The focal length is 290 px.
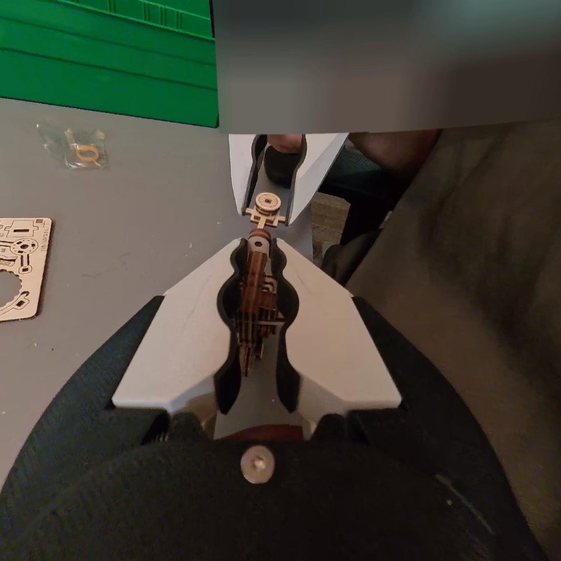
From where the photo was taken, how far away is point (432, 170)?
26.8 cm

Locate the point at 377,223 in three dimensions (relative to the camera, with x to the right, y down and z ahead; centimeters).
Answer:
(13.3, -8.3, 40.9)

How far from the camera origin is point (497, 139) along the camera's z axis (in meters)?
0.216

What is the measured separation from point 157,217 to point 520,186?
27.3cm

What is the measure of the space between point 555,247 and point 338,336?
0.538 feet

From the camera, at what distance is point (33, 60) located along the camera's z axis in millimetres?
265

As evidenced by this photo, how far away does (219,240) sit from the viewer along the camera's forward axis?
263 millimetres

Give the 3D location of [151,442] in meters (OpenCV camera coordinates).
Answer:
(-0.026, 0.032, 0.058)

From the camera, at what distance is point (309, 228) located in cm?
31.6

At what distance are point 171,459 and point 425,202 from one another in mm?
272

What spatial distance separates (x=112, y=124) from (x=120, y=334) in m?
0.345

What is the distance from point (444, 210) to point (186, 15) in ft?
1.557

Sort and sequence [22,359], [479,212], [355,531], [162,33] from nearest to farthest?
[355,531]
[22,359]
[479,212]
[162,33]

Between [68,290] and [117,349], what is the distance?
15.7 cm

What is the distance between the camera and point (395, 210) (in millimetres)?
293

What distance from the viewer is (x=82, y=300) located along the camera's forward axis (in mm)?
190

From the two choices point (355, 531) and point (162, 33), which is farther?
point (162, 33)

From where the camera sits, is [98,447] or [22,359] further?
[22,359]

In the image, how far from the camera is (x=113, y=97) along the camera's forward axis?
31.4 cm

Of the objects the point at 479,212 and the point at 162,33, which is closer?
the point at 479,212

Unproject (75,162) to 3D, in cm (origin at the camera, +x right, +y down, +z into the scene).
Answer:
(-20.0, -11.6, 26.2)

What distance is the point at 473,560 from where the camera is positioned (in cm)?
4.4

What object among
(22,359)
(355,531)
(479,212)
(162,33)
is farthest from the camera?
(162,33)
